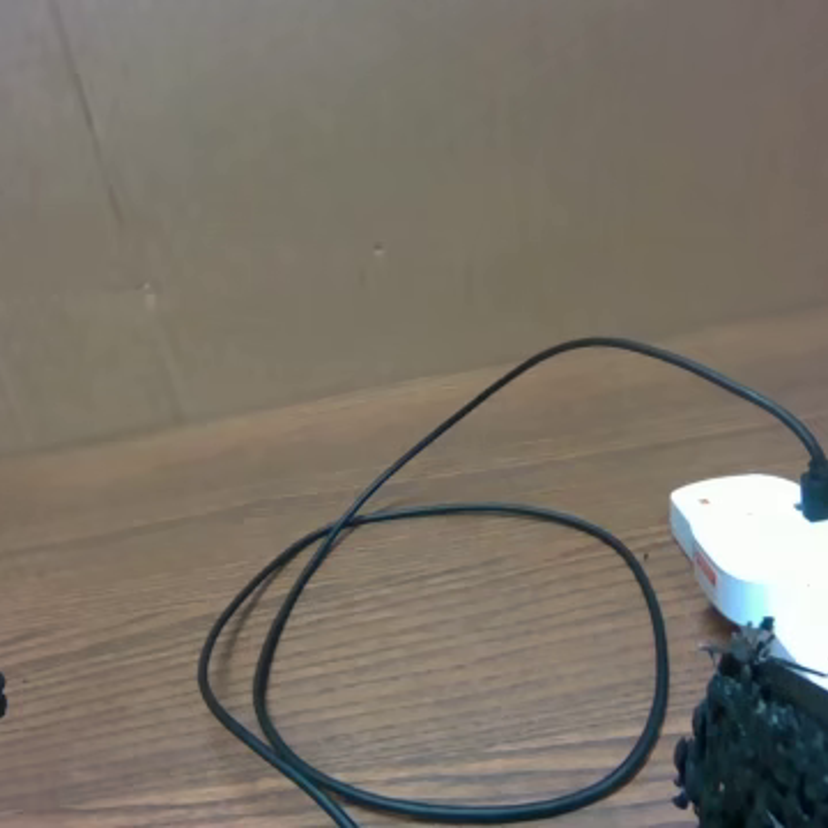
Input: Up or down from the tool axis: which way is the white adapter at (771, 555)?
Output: Move the gripper down.
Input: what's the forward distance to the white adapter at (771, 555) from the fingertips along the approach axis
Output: About 16.9 centimeters along the axis.
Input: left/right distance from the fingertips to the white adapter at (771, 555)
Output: Around 16.4 centimeters right.
